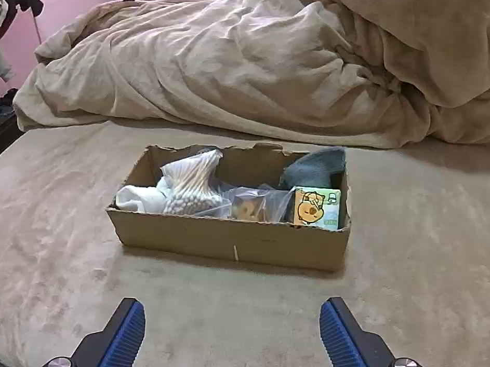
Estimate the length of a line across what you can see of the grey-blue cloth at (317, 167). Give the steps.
Physical size: about 7.3 cm
Edges: (283, 169), (345, 167)
Apparent size = sqrt((345 - 283)^2 + (169 - 167)^2) = 62 px
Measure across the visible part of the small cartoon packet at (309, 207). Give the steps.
Physical size: about 4.8 cm
Edges: (293, 206), (340, 210)
Apparent size = sqrt((340 - 293)^2 + (210 - 206)^2) = 47 px
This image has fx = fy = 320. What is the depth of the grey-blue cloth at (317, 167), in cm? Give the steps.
Distance from the camera = focal length * physical size / apparent size = 320 * 7.3 / 62 = 37.7 cm
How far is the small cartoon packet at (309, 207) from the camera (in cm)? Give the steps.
Distance from the camera = focal length * physical size / apparent size = 320 * 4.8 / 47 = 32.7 cm
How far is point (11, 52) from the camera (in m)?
1.401
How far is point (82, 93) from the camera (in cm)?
62.5
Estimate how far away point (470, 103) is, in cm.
43.3
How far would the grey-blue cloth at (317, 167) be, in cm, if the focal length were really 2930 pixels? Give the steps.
Distance from the camera = focal length * physical size / apparent size = 2930 * 7.3 / 62 = 345.0 cm
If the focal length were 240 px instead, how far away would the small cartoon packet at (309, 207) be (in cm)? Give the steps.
Distance from the camera = focal length * physical size / apparent size = 240 * 4.8 / 47 = 24.5 cm
